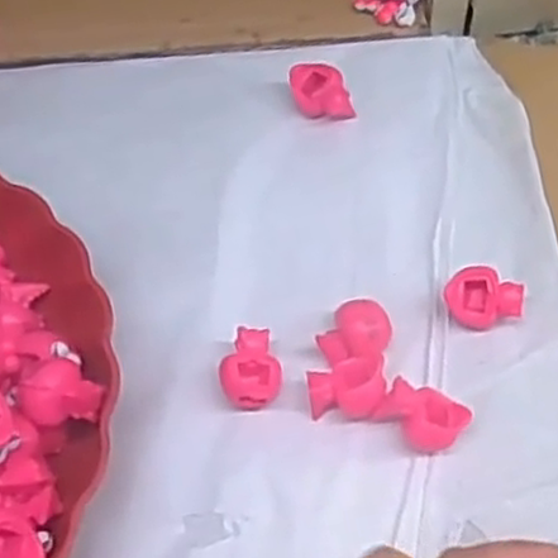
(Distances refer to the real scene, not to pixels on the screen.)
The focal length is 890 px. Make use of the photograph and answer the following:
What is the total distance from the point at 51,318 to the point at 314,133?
15.7 centimetres

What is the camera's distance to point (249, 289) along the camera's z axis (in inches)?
15.85

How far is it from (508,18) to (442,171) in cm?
12.0

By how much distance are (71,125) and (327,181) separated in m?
0.13

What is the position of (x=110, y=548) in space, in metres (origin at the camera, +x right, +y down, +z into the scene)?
(-0.063, 0.102, 0.343)

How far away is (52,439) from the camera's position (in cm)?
35.8

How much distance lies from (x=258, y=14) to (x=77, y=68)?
10.4 cm

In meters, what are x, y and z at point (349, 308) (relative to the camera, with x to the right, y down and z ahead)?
(0.030, 0.012, 0.378)

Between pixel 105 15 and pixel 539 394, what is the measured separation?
0.31 meters

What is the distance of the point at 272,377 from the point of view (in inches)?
14.62

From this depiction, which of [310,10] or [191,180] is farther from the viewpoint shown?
[310,10]

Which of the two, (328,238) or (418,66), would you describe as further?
(418,66)

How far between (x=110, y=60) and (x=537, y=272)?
0.25 metres

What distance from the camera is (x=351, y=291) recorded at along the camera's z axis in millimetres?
401

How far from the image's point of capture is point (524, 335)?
1.252ft

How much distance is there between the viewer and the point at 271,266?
40.9 centimetres

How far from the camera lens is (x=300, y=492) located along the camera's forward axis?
14.06 inches

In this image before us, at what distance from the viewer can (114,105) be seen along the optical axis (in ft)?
1.50

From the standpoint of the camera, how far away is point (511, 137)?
0.43 metres

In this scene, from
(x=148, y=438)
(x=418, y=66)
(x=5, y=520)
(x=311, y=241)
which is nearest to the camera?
(x=5, y=520)

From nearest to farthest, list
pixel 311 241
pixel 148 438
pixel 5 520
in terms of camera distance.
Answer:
1. pixel 5 520
2. pixel 148 438
3. pixel 311 241

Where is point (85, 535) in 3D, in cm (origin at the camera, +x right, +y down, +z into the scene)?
(-7.3, 9.7, 34.5)

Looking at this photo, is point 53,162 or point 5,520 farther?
point 53,162
